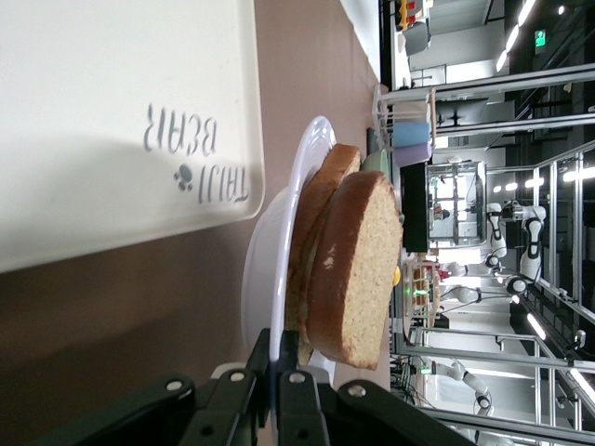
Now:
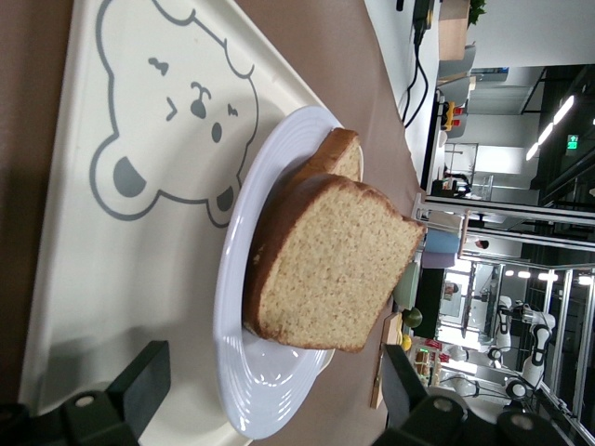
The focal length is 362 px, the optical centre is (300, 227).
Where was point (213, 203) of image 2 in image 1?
out of view
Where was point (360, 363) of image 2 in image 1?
hidden
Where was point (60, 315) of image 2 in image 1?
out of view
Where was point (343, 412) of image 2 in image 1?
hidden
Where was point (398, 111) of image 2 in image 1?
out of view
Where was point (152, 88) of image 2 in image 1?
out of view
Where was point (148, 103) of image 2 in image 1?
out of view
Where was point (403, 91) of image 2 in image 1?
out of view
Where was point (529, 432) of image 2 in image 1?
on the gripper
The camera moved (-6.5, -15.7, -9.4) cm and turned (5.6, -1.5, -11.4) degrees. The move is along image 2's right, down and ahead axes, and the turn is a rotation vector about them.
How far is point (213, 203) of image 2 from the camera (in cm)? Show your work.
Match in image 1: out of view, so can't triangulate
Estimated depth: about 20.2 cm
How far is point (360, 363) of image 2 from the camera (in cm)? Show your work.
Match in image 1: hidden, so can't triangulate
Estimated depth: about 70.0 cm
